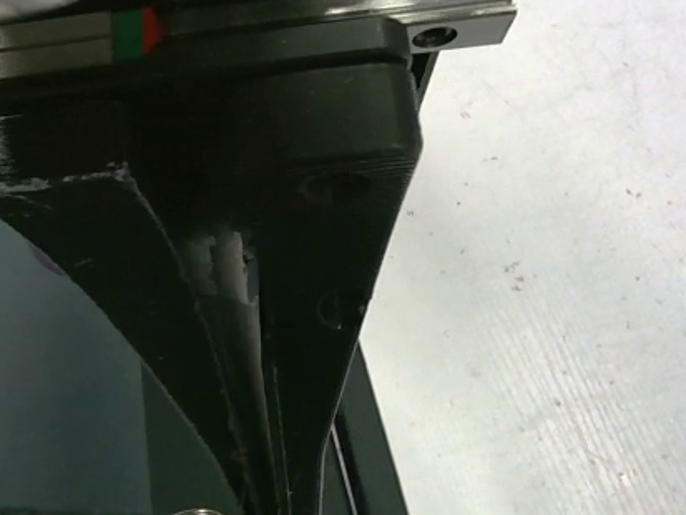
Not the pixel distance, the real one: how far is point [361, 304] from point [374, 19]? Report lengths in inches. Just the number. 2
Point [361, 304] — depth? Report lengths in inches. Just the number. 4
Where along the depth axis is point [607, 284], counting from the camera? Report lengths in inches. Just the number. 17
